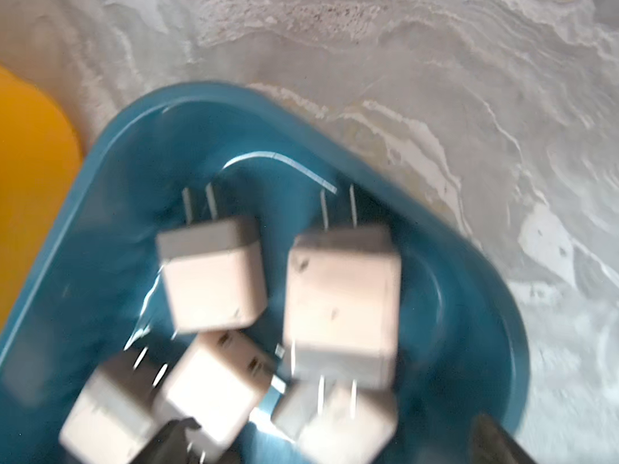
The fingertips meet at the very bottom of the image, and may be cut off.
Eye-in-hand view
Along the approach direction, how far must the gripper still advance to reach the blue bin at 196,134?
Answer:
About 0.092 m along the axis.
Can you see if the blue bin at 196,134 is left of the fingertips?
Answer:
Yes
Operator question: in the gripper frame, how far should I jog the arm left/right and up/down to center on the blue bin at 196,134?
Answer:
You'd move 0.058 m left and 0.049 m up.
